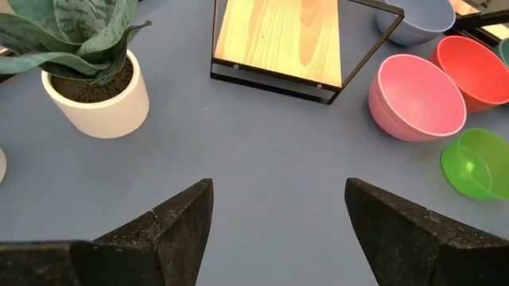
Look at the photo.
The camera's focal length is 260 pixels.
What vertical jog, in the gripper's frame, puts the fingertips in line with the potted plant at [91, 94] in centimeters? Return JSON. Positive means up.
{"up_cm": 1.4}
How far must I push the gripper forward so the fingertips line up with the potted plant at [91, 94] in centimeters? Return JSON.
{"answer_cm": 17.6}
How big is the sideways gap from the hand to the potted plant at [91, 94], and which way in centimeters? Return JSON. Positive means right.
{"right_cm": -18.6}
